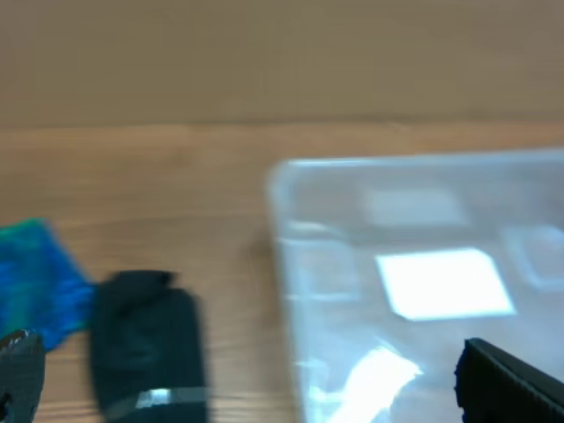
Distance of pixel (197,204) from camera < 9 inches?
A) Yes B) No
B) No
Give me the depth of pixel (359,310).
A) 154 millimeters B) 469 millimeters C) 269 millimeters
B) 469 millimeters
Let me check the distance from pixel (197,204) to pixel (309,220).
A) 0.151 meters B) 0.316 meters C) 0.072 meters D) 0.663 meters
A) 0.151 meters
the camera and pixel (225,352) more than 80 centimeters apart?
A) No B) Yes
A) No
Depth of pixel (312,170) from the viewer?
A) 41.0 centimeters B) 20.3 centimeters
A) 41.0 centimeters
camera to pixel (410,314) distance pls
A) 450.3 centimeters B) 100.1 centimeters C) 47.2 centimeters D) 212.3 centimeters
C) 47.2 centimeters
